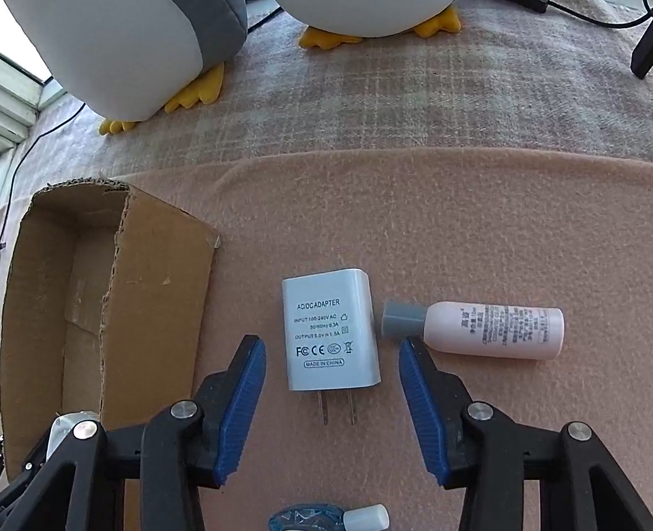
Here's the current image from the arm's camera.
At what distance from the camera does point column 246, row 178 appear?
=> The depth is 18.8 centimetres.
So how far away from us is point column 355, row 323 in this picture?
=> 13.0 centimetres, roughly.
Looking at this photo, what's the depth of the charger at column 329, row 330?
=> The depth is 13.2 centimetres.
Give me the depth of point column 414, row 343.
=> That's 10.6 centimetres.
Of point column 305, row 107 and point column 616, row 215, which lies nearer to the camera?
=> I'd say point column 616, row 215.
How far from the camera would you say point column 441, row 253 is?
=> The depth is 14.5 centimetres.
